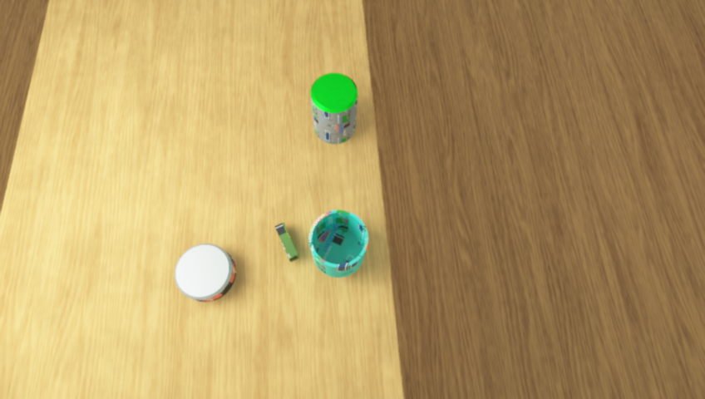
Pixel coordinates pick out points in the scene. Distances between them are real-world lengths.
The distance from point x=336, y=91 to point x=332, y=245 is 243 millimetres.
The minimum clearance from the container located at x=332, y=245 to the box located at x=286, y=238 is 21 millimetres.
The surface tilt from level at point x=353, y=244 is 0 deg.
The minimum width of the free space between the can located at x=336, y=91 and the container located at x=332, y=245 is 149 millimetres.
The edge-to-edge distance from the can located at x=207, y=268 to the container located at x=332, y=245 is 121 millimetres.
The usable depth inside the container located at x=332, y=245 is 80 millimetres.
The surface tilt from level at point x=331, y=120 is 90 deg.
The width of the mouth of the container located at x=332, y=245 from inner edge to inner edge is 76 millimetres.
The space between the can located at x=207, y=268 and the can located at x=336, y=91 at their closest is 249 millimetres.
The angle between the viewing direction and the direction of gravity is 20 deg.
